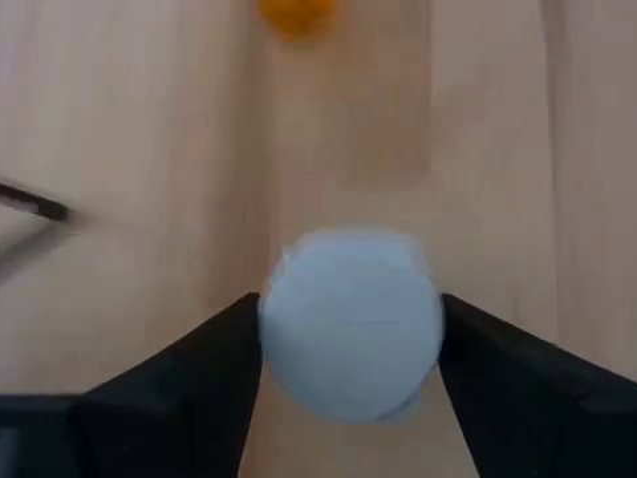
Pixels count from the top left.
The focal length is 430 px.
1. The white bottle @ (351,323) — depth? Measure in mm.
Close to 88 millimetres.
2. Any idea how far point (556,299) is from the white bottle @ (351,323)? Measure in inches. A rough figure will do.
Best guess: 4 inches.
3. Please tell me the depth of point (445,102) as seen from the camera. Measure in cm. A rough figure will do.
About 18 centimetres from the camera.
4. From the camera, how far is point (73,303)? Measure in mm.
Somewhere near 196 millimetres.
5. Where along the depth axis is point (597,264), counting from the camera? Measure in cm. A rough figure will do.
Roughly 15 centimetres from the viewpoint.
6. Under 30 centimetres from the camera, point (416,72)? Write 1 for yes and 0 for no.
1
